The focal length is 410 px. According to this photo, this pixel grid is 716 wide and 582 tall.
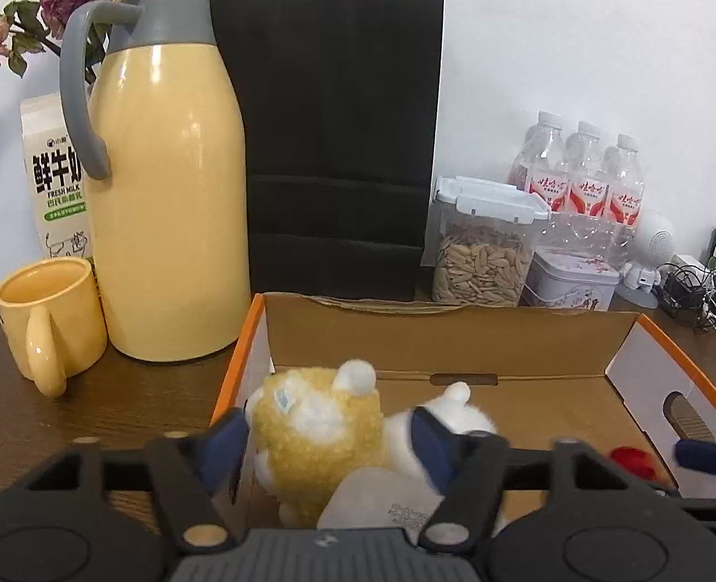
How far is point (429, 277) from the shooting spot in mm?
476

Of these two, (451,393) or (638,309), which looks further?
(638,309)

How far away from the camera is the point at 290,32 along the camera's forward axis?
34.3 centimetres

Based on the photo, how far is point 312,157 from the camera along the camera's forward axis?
0.394 metres

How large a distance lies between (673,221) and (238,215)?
0.650 metres

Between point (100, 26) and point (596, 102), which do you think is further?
point (596, 102)

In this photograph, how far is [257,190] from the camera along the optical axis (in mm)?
407

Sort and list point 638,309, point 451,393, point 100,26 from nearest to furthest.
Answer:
point 451,393 < point 100,26 < point 638,309

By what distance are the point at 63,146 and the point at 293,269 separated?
0.283 m

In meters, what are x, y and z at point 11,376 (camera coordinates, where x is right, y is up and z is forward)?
(-0.305, -0.072, 0.264)

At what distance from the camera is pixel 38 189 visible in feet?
1.027

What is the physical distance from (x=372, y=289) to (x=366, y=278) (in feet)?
0.045

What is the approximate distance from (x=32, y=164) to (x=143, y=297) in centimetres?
20.4

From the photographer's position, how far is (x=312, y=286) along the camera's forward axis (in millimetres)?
444

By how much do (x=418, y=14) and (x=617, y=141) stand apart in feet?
1.145

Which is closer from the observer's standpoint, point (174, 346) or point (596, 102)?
point (174, 346)

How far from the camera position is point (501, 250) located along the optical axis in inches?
16.01

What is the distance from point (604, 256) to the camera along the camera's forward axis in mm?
498

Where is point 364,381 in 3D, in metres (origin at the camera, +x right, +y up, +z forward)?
(0.003, -0.034, 0.153)

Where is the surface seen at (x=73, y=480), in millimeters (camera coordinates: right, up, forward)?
(-66, -44, 72)

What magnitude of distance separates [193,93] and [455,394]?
26.2 centimetres

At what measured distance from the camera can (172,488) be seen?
6.9cm

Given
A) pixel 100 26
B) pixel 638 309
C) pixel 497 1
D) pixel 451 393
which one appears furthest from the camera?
pixel 638 309
